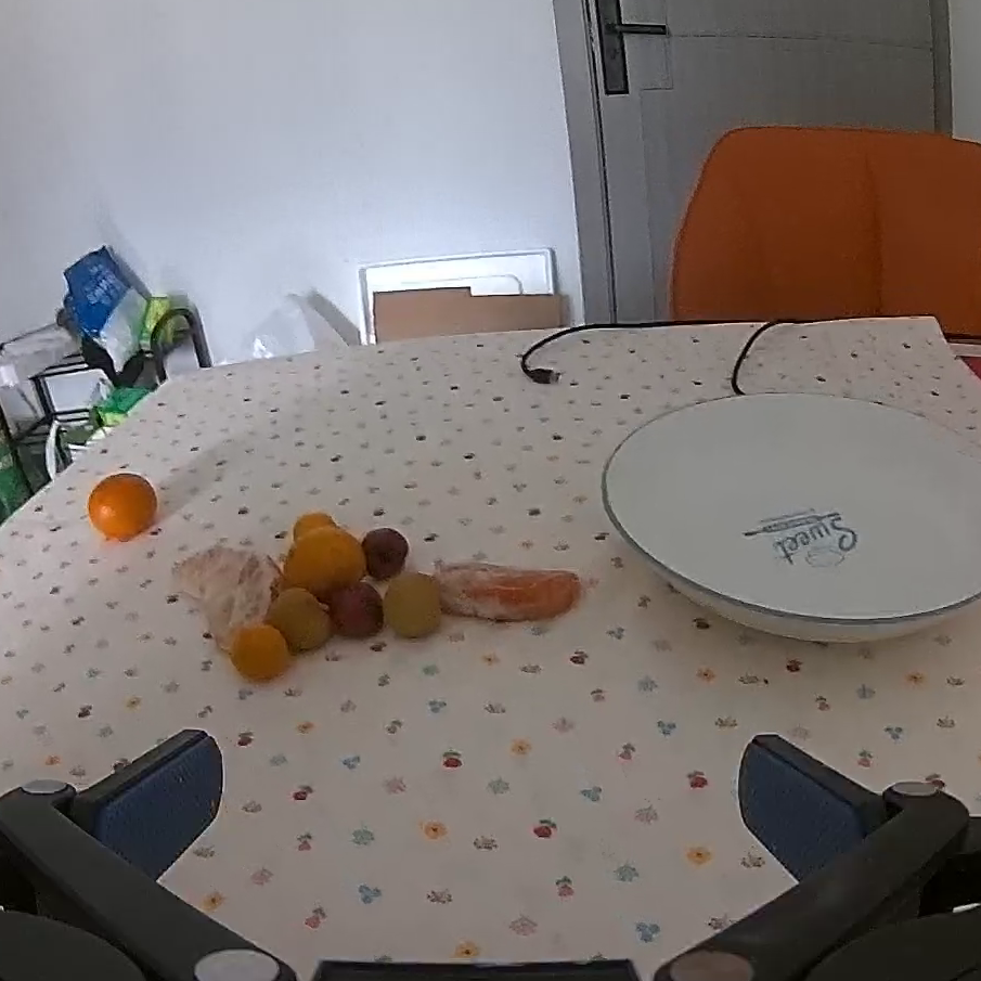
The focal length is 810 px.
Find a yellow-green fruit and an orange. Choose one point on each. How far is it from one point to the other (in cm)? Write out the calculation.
Yellow-green fruit: pixel (299, 618), depth ≈ 35.3 cm
Orange: pixel (125, 501), depth ≈ 45.6 cm
Difference across the image ≈ 14.6 cm
Depth difference = 45.6 - 35.3 = 10.3 cm
Total distance = √(difference across the image² + depth difference²) = √(14.6² + 10.3²) = 17.9 cm
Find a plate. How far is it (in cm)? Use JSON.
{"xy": [799, 516], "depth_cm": 39.0}
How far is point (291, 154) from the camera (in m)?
1.730
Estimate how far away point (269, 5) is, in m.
1.527
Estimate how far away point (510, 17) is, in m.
1.493
